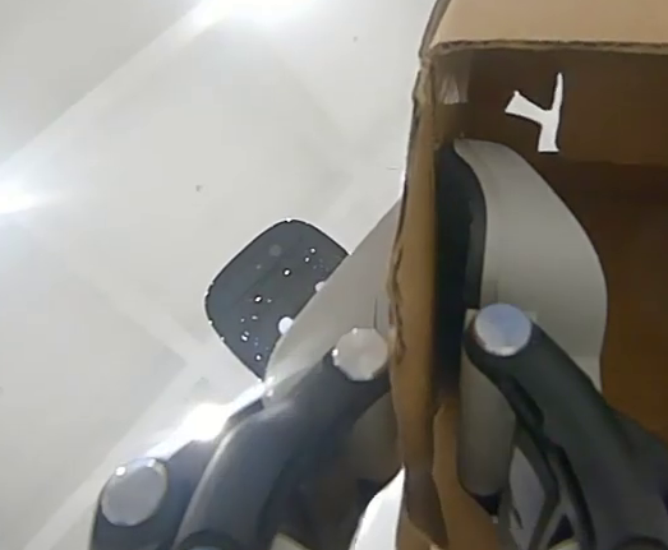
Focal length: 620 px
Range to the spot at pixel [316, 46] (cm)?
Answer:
That's 350.4 cm.
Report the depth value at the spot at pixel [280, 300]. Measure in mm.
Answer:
The camera is 662 mm from the spot at pixel [280, 300].
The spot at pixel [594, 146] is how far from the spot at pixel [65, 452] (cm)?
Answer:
405.8 cm or so.
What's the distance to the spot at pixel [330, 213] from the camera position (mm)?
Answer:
The depth is 3828 mm.
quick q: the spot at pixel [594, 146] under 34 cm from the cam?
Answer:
yes
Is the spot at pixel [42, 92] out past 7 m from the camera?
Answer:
no
